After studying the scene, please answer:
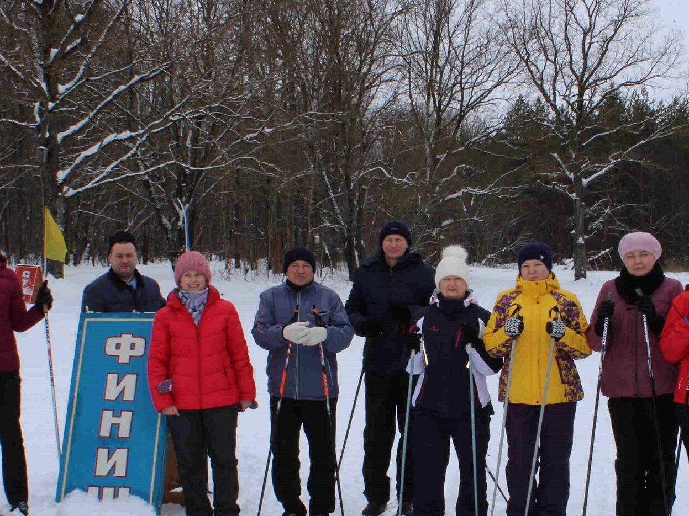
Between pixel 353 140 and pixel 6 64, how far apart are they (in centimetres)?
994

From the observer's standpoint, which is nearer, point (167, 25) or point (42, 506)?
point (42, 506)

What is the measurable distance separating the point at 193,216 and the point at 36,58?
8.56 meters

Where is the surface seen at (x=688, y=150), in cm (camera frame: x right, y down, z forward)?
(1759, -546, 3944)

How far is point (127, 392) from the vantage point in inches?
219

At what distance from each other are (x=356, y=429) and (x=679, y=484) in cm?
348

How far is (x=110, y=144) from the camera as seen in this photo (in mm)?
20576

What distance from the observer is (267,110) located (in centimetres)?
2119

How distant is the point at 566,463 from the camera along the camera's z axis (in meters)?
4.55

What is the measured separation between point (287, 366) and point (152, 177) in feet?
65.5

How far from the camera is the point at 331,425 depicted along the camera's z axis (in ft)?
16.9

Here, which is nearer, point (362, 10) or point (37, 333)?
point (37, 333)

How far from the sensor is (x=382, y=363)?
5204 mm

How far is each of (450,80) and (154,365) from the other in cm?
2403

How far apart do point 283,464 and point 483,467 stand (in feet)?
4.26

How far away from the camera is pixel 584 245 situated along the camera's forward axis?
25.3 m

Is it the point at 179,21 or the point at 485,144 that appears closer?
the point at 179,21

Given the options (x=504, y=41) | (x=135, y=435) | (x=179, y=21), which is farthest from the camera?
(x=504, y=41)

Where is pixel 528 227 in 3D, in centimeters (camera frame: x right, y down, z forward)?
(1085, -176, 4576)

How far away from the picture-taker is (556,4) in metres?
27.0

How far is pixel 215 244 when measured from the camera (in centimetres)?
3380

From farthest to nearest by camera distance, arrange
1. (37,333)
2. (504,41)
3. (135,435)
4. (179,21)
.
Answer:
(504,41) > (179,21) > (37,333) > (135,435)

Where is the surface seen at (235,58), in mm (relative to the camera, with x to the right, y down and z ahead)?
(-2835, -5234, 21588)
